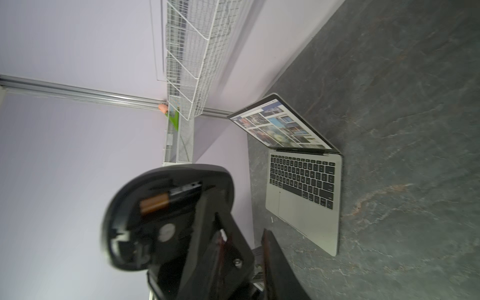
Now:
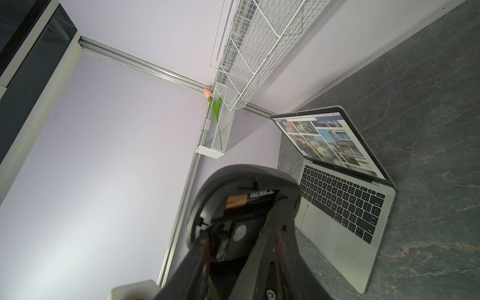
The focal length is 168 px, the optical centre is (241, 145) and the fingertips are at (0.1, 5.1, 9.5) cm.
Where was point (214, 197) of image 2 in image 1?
[124, 204]
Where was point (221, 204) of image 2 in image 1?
[134, 210]
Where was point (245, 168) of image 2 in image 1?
[159, 168]
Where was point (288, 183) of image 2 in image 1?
[212, 173]
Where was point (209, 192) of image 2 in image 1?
[118, 201]
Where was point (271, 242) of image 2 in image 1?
[207, 233]
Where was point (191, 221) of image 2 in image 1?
[105, 236]
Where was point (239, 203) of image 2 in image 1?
[159, 204]
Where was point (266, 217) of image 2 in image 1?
[195, 209]
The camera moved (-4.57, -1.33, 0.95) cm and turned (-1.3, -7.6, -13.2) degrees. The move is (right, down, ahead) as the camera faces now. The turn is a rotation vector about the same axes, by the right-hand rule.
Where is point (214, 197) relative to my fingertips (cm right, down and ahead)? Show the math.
Match in image 1: (124, 204)
Lens distortion: small
Corrected for the turn = (124, 204) rotated by (1.3, 7.6, 13.2) degrees = (146, 172)
Parallax in x = 146 − 214 = -68 px
Pixels from centre = 146 − 241 = -95 px
Depth = (focal length × move right − pixels from centre × move ahead) ÷ parallax = (168 × (-4.57) − (-95) × 0.95) ÷ (-68) = (-767.76 − (-90.25)) ÷ (-68) = -677.51 ÷ (-68) = 10.0 cm
Right of the camera ≈ -1.6 cm
Down from the camera ≈ 2.8 cm
Offset = (right, down, depth) − fingertips = (-1.6, 2.8, 10.0) − (0.1, 5.1, 9.5) = (-1.7, -2.3, 0.5) cm
Is that point where the fingertips would close? maybe
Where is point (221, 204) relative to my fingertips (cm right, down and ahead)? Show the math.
Match in image 1: (134, 210)
Lens distortion: small
Corrected for the turn = (134, 210) rotated by (1.3, 7.6, 13.2) degrees = (153, 180)
Parallax in x = 153 − 221 = -68 px
Pixels from centre = 153 − 241 = -88 px
Depth = (focal length × move right − pixels from centre × move ahead) ÷ parallax = (168 × (-4.57) − (-88) × 0.95) ÷ (-68) = (-767.76 − (-83.6)) ÷ (-68) = -684.16 ÷ (-68) = 10.1 cm
Right of the camera ≈ -1.2 cm
Down from the camera ≈ 3.3 cm
Offset = (right, down, depth) − fingertips = (-1.2, 3.3, 10.1) − (0.1, 5.1, 9.5) = (-1.3, -1.8, 0.6) cm
Is that point where the fingertips would close? maybe
